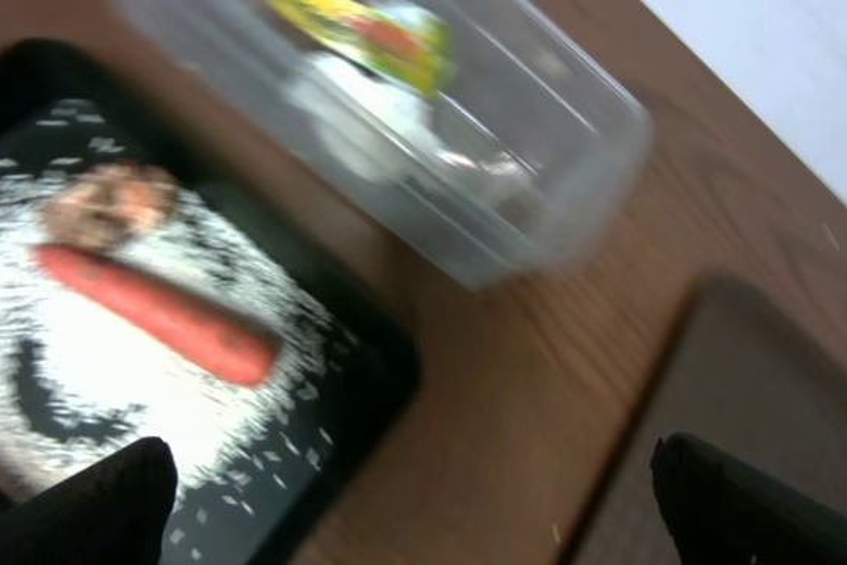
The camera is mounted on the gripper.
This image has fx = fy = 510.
Quick question, how long is the orange carrot near (184, 322) (cm)? Roughly is fine. Digits only.
13

Would the orange carrot near (184, 322) go between two walls 1 cm apart?
no

I want to know how far the orange carrot near (184, 322) is from the camera. I need it in cm. Roughly is fine. Digits only.
25

